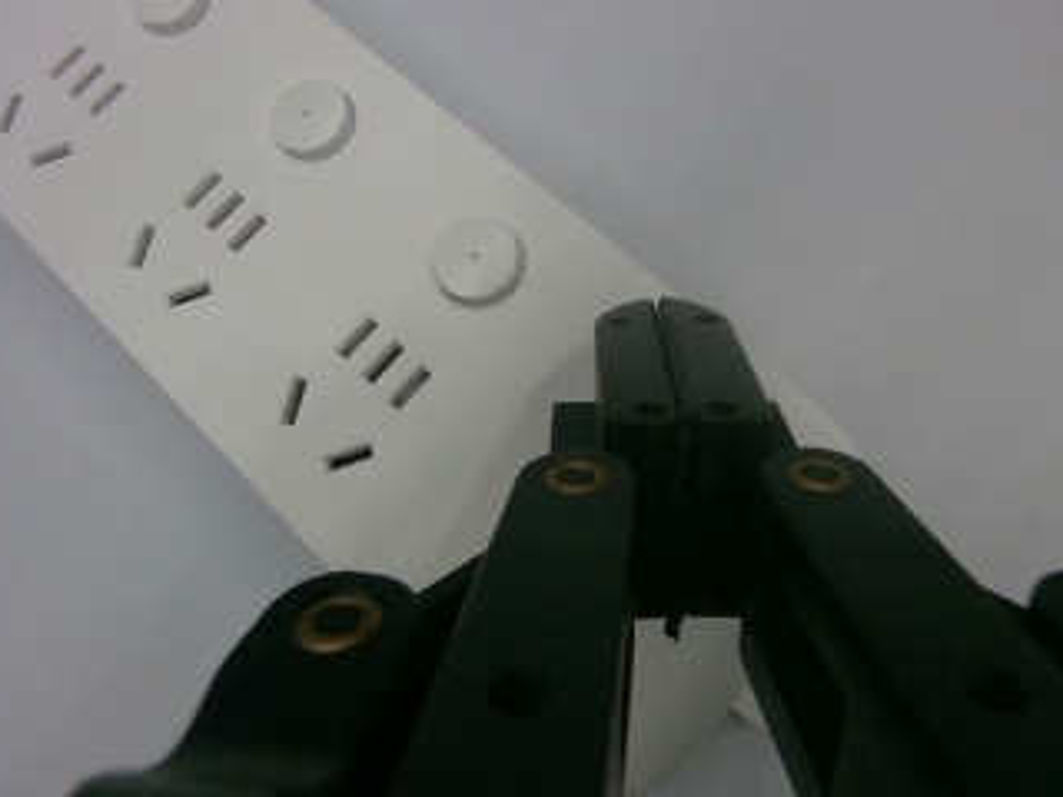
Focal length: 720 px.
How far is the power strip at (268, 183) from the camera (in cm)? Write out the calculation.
Real span ≈ 6.6 cm
Edge pixels: (133, 353), (370, 57)
Span in the image = √((370 − 133)² + (353 − 57)²) = 379 px
Distance = focal length × real span ÷ span in the image = 720 × 6.6 ÷ 379 = 12.5 cm
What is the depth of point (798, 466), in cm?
7.8
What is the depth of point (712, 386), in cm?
8.7
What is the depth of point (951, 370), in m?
0.136
